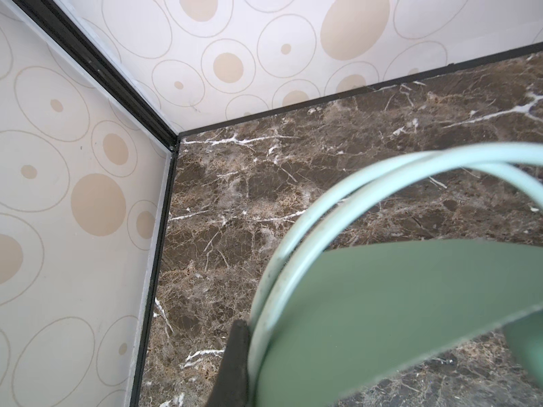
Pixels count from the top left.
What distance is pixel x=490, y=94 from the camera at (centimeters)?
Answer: Depth: 38.5 cm.
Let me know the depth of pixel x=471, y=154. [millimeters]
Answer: It's 70 mm away.
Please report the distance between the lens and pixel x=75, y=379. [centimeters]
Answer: Close to 31.5 cm.
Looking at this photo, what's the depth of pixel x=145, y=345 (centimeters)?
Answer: The depth is 39.1 cm.
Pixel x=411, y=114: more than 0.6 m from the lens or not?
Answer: no
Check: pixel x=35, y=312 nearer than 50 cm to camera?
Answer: yes
